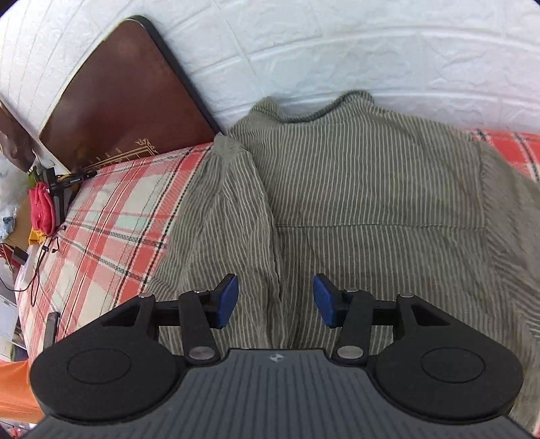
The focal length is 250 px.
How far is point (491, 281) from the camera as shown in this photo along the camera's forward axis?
11.0 centimetres

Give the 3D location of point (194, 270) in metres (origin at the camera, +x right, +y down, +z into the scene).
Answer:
(-0.071, 0.046, 0.208)

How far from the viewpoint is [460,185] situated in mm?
143

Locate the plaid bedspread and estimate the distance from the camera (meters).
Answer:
[111, 216], 0.424 meters

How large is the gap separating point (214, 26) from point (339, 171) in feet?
0.705

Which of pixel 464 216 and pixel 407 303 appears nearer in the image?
pixel 407 303

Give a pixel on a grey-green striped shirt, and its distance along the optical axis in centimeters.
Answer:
(365, 189), 18.7 centimeters

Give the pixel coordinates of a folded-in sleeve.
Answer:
(233, 203)

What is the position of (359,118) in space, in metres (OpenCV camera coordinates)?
(0.078, -0.095, 0.220)

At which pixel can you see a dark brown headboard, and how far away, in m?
(118, 98), 0.337 m

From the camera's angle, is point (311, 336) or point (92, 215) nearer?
point (311, 336)

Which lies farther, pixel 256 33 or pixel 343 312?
pixel 256 33

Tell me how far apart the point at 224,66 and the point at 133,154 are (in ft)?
1.092

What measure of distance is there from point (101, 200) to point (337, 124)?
56.6 cm

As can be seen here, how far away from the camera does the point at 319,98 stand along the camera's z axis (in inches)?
10.69

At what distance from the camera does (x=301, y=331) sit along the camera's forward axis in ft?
0.505

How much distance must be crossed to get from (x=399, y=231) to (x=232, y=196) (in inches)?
6.06

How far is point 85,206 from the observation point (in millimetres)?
577

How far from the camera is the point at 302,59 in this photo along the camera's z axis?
23.5 centimetres

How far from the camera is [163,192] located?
360mm

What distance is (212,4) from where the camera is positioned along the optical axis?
0.193 meters
